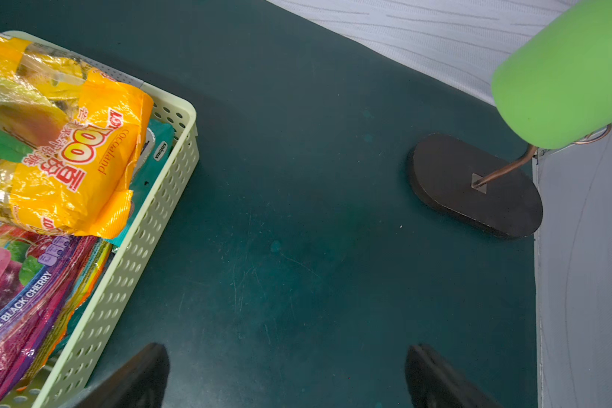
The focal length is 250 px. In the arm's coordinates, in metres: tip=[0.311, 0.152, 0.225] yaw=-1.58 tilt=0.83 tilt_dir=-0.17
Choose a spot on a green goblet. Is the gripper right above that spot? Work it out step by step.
Green goblet: at (567, 76)
Where the gripper would land: (251, 330)
Gap right in the image ≈ 0.199 m
Gap up in the image ≈ 0.163 m
Image right, in the arm's axes = (cos(yaw), sin(yaw)) = (cos(-1.58), sin(-1.58)) = (-0.009, -1.000)
Image up, in the arm's axes = (-sin(yaw), cos(yaw)) = (1.000, -0.009)
Move = gap right * image right + gap up * image up = 0.199 * (-0.009, -1.000) + 0.163 * (1.000, -0.009) = (0.161, -0.200) m
New position = tip + move = (0.311, 0.152) + (0.161, -0.200) = (0.472, -0.048) m
Distance to move = sqrt(0.161^2 + (-0.200)^2) = 0.257 m
Lined up (within 0.02 m)? 0.257 >= 0.02, so no
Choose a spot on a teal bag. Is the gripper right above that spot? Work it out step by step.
Teal bag: at (158, 141)
Where the gripper would land: (251, 330)
Gap right in the image ≈ -0.119 m
Gap up in the image ≈ 0.187 m
Image right, in the arm's axes = (cos(yaw), sin(yaw)) = (cos(-1.58), sin(-1.58)) = (-0.009, -1.000)
Image up, in the arm's axes = (-sin(yaw), cos(yaw)) = (1.000, -0.009)
Move = gap right * image right + gap up * image up = -0.119 * (-0.009, -1.000) + 0.187 * (1.000, -0.009) = (0.188, 0.117) m
New position = tip + move = (0.311, 0.152) + (0.188, 0.117) = (0.499, 0.269) m
Distance to move = sqrt(0.188^2 + 0.117^2) = 0.221 m
Lined up (within 0.02 m)? 0.221 >= 0.02, so no
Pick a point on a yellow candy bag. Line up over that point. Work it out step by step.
Yellow candy bag: at (34, 126)
Where the gripper would land: (251, 330)
Gap right in the image ≈ -0.194 m
Gap up in the image ≈ 0.149 m
Image right, in the arm's axes = (cos(yaw), sin(yaw)) = (cos(-1.58), sin(-1.58)) = (-0.009, -1.000)
Image up, in the arm's axes = (-sin(yaw), cos(yaw)) = (1.000, -0.009)
Move = gap right * image right + gap up * image up = -0.194 * (-0.009, -1.000) + 0.149 * (1.000, -0.009) = (0.151, 0.193) m
New position = tip + move = (0.311, 0.152) + (0.151, 0.193) = (0.462, 0.345) m
Distance to move = sqrt(0.151^2 + 0.193^2) = 0.245 m
Lined up already (within 0.02 m)? 0.245 >= 0.02, so no
